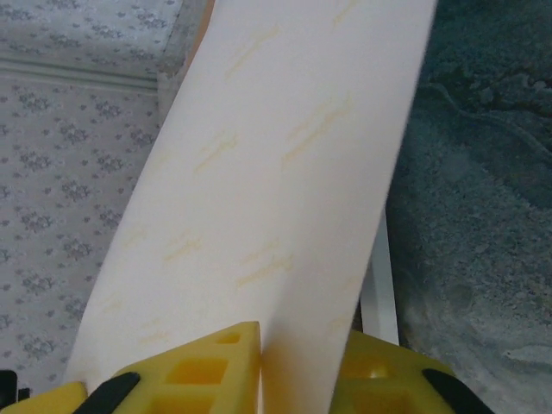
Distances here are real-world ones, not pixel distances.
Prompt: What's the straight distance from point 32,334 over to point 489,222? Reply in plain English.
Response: The vector from point 32,334 to point 489,222 has a length of 746 millimetres.

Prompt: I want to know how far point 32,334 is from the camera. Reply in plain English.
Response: Point 32,334 sits 606 millimetres from the camera.

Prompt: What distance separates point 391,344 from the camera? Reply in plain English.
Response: In this image, the depth of point 391,344 is roughly 73 millimetres.

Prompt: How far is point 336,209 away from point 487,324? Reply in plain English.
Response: Going straight from point 336,209 to point 487,324 covers 101 millimetres.

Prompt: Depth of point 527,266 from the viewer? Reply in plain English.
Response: Point 527,266 lies at roughly 117 millimetres from the camera.

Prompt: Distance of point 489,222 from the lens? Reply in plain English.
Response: Point 489,222 sits 128 millimetres from the camera.

